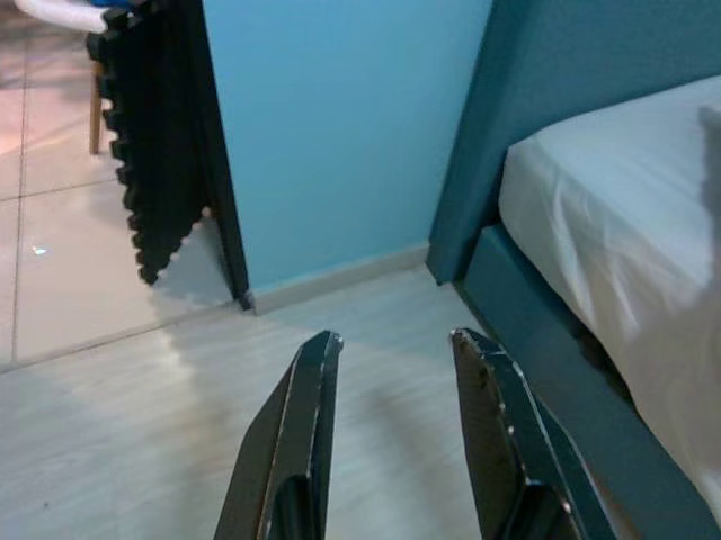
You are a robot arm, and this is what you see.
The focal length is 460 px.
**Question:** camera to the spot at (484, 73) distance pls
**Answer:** 726 millimeters.

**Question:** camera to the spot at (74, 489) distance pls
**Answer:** 752 millimeters.

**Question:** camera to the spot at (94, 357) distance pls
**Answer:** 890 millimeters.

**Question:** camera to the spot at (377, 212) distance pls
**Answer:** 915 millimeters.

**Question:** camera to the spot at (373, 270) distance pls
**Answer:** 1041 millimeters.

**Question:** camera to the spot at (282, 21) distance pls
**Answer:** 570 millimeters.

